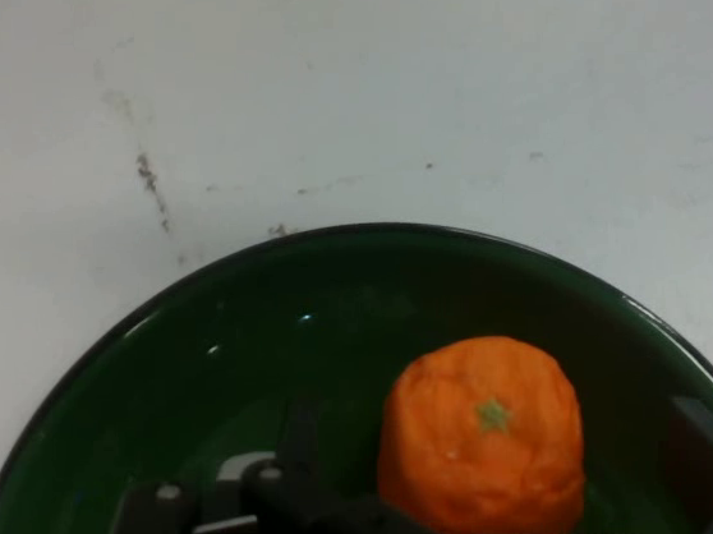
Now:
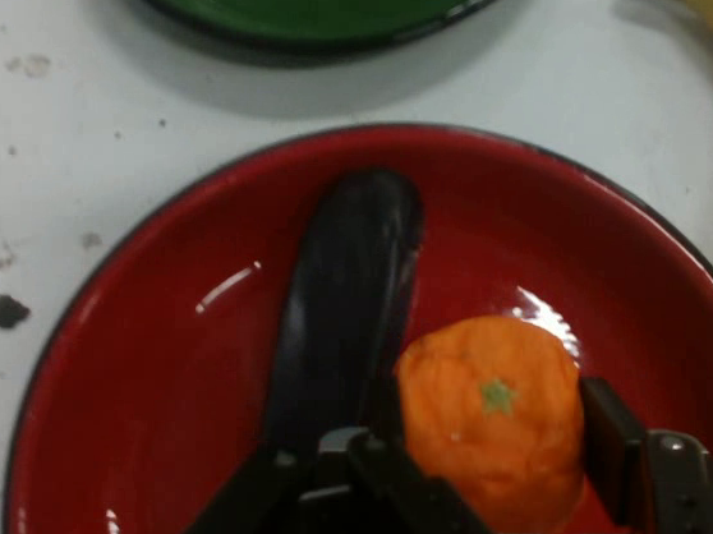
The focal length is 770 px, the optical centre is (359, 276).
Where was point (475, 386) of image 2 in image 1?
moved
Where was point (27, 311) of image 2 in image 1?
out of view
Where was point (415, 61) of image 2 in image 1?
out of view
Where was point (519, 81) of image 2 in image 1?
out of view
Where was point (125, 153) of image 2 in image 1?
out of view
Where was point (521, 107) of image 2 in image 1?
out of view
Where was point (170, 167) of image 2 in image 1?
out of view
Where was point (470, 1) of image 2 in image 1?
out of view
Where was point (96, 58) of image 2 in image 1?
out of view
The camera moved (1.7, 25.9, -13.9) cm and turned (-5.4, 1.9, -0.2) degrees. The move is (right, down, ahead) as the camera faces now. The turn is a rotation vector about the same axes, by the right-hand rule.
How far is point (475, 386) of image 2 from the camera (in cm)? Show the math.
In image 1: it moved, so can't triangulate
Depth by eye ≈ 16.5 cm
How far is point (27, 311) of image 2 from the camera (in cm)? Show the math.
In image 1: out of view, so can't triangulate
Depth by eye ≈ 29.8 cm
